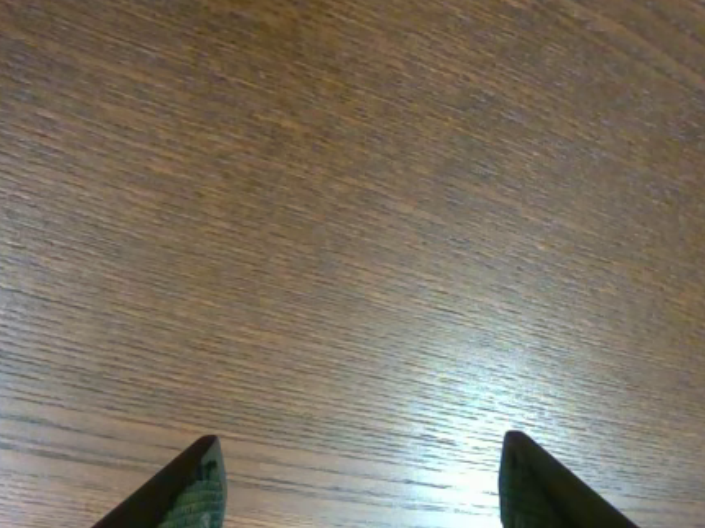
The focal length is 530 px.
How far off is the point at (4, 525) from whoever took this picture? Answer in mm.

172

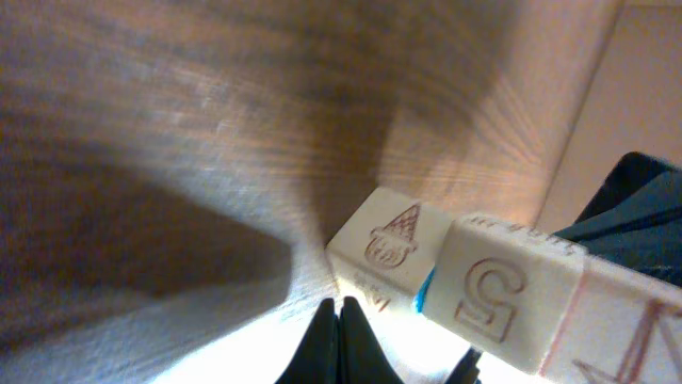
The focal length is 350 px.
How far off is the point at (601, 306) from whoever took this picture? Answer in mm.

75

